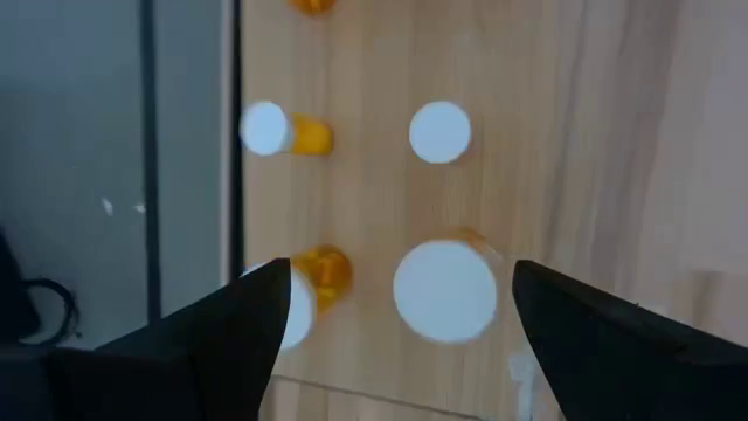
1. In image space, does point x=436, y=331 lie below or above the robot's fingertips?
Point x=436, y=331 appears below the robot's fingertips in the photo.
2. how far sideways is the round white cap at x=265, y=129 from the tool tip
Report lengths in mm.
I'd say 61 millimeters left.
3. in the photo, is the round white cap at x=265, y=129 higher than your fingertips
Yes.
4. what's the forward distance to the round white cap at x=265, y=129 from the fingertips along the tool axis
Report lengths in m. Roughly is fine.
Looks like 0.08 meters.
